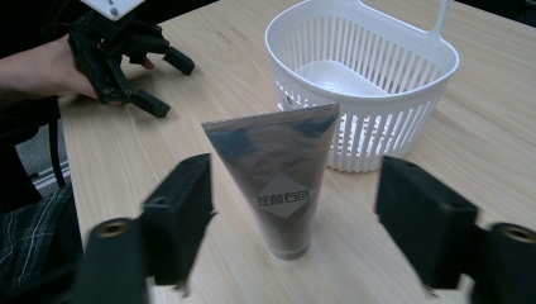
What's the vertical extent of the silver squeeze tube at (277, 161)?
~14.2 cm
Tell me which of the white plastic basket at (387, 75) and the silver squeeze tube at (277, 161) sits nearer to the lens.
the silver squeeze tube
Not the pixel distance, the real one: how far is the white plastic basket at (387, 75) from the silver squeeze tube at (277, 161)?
~19.2 cm
